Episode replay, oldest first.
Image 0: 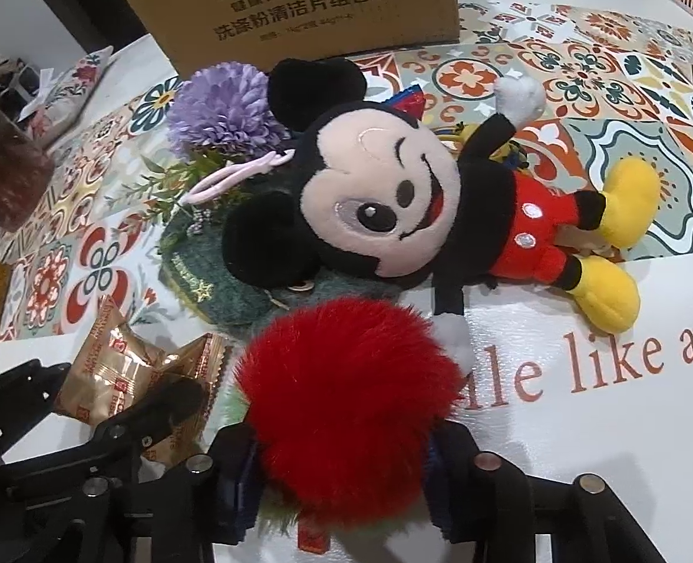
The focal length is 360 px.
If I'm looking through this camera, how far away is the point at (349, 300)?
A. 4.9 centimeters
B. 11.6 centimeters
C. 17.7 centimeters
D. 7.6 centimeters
B
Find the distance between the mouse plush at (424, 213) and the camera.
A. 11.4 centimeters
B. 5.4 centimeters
A
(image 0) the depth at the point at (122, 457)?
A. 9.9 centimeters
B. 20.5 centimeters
A
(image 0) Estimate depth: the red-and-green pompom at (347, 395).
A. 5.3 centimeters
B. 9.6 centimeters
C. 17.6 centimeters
B
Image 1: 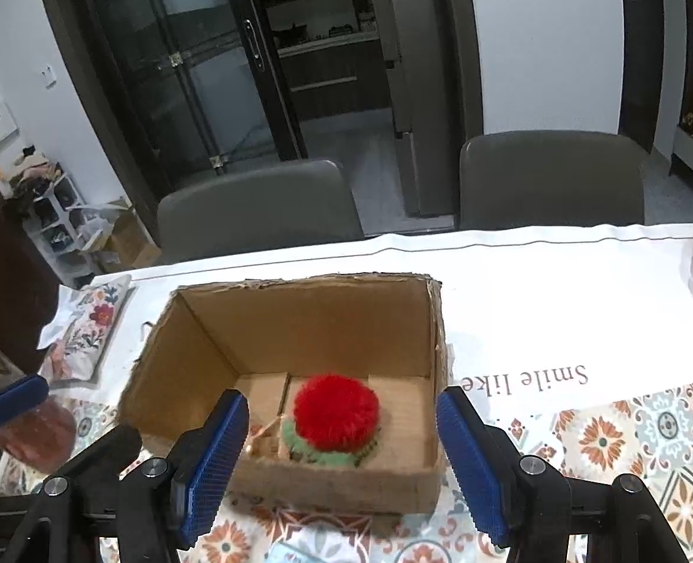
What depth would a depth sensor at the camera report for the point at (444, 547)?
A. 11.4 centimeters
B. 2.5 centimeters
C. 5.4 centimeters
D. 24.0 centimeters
D
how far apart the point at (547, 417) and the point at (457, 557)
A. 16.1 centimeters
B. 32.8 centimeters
A
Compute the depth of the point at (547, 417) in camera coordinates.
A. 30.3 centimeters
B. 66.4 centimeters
A
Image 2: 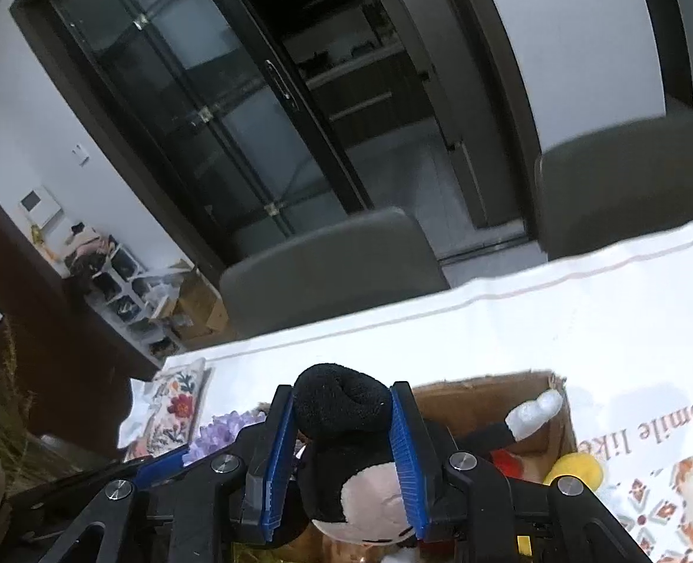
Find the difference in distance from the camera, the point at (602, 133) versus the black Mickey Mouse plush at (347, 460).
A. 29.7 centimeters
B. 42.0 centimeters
A
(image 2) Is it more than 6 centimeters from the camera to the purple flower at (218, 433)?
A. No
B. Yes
B
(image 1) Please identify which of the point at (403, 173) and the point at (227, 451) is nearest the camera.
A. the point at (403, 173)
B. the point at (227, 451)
B
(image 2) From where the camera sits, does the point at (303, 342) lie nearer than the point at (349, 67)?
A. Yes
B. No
A
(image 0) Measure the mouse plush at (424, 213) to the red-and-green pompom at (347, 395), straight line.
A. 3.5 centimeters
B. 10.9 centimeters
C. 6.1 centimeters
C
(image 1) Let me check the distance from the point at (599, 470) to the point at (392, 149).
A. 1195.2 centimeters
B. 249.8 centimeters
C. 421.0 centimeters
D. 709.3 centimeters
B
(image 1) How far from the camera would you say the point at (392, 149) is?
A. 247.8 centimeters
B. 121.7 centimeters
A
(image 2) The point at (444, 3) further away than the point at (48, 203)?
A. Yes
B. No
B
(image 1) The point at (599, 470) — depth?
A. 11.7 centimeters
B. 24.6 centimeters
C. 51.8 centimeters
B
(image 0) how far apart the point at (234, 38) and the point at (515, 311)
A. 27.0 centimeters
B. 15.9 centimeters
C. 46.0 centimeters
A
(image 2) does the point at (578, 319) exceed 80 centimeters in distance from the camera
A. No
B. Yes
A
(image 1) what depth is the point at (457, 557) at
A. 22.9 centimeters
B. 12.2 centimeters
A
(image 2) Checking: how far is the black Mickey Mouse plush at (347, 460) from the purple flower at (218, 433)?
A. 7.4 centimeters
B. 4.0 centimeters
A
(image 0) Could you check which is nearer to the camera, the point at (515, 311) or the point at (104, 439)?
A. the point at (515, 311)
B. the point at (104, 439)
B
